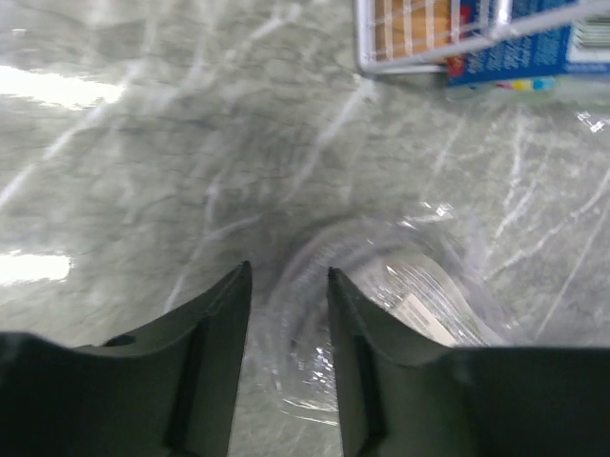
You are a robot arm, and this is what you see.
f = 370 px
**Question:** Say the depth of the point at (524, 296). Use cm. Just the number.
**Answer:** 29.1

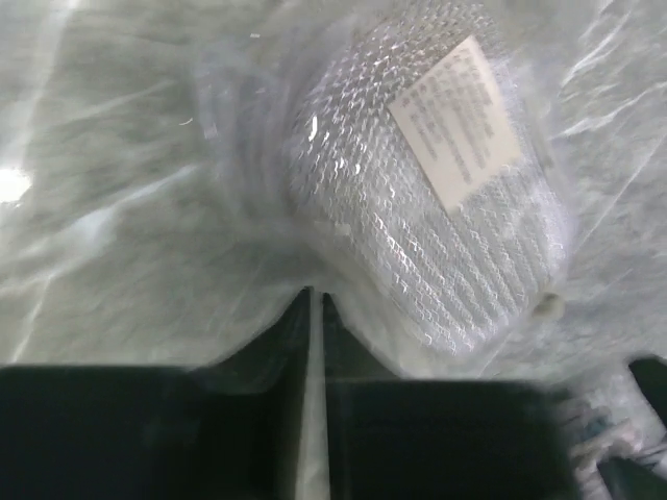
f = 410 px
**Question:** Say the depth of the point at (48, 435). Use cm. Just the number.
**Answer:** 3.1

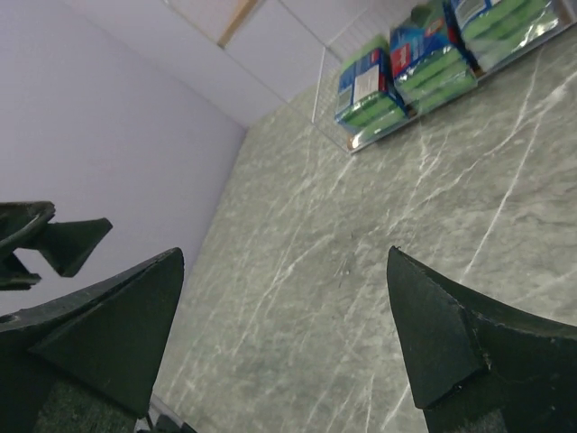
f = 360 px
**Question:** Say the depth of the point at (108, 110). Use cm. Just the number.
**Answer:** 82.8

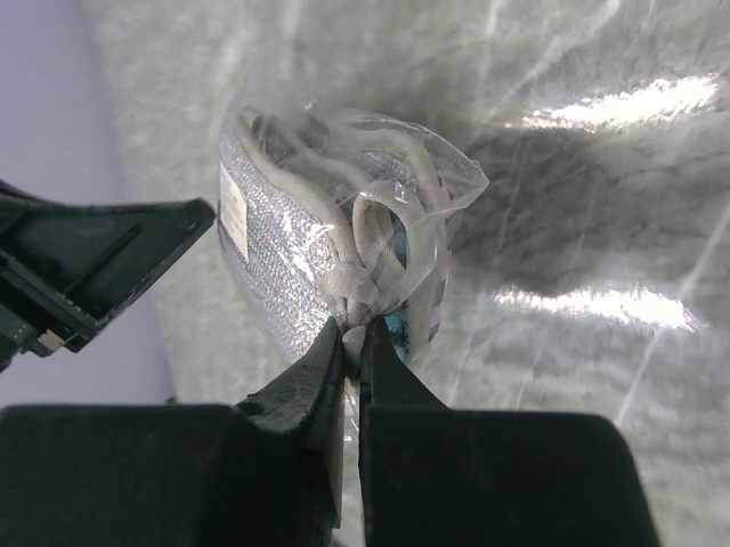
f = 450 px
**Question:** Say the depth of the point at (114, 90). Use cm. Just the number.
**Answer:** 57.8

